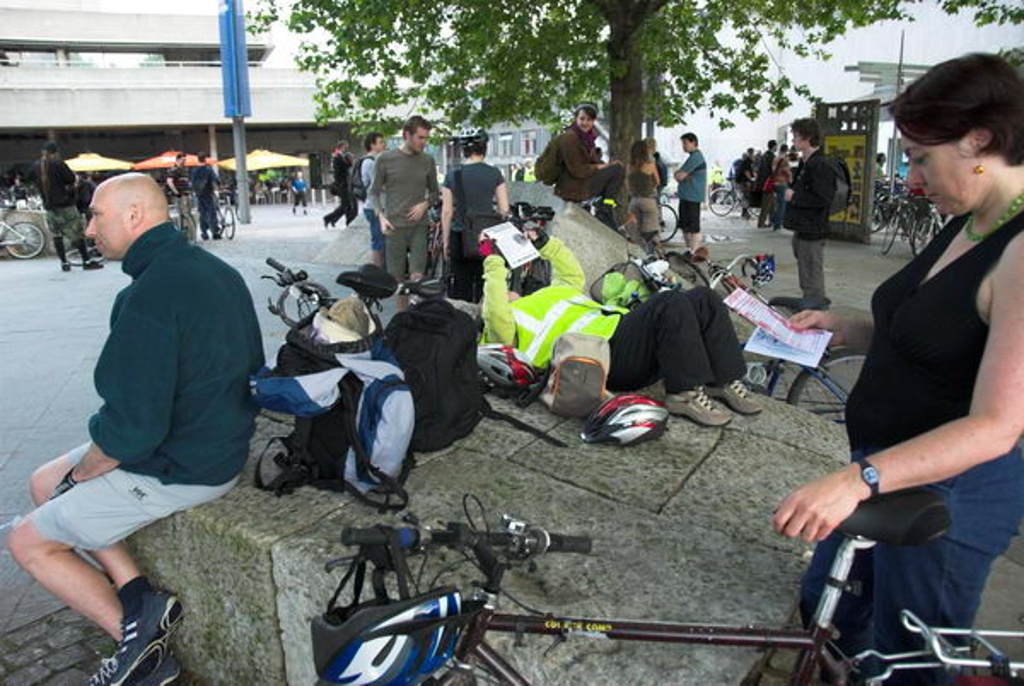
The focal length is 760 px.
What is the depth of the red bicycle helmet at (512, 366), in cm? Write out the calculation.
Edge pixels: (478, 368), (536, 368)
Physical size ~ 32.9 cm
Size in the image = 536 - 478 = 58 px
Distance from the camera = focal length * physical size / size in the image = 760 * 32.9 / 58 = 431.1 cm
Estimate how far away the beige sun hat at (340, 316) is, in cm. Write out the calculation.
Edge pixels: (314, 333), (370, 312)
Physical size ~ 26.0 cm
Size in the image = sqrt((370 - 314)**2 + (333 - 312)**2) = 60 px
Distance from the camera = focal length * physical size / size in the image = 760 * 26.0 / 60 = 329.3 cm
